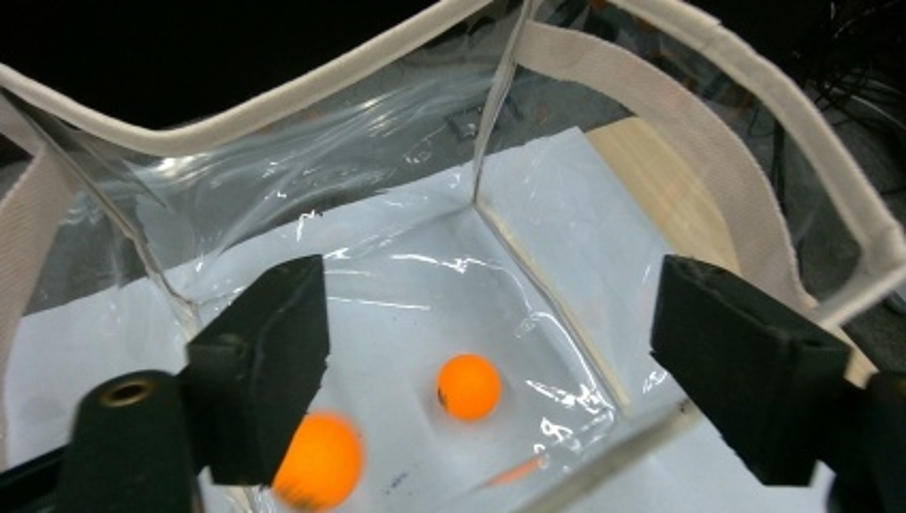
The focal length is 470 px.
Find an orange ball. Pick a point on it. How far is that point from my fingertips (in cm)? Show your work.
Where the fingertips would meet: at (488, 282), depth ≈ 11.2 cm
Orange ball: at (471, 387), depth ≈ 28.8 cm
Ahead = object depth - fingertip depth = 28.8 - 11.2 = 17.6 cm
Right of the fingertips ≈ 0.3 cm
Down from the fingertips ≈ 7.6 cm
Total distance = √(ahead² + right² + down²) = √(17.6² + 0.3² + 7.6²) = 19.2 cm
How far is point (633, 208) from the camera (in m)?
0.393
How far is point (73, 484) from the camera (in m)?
0.047
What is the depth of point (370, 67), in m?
0.162
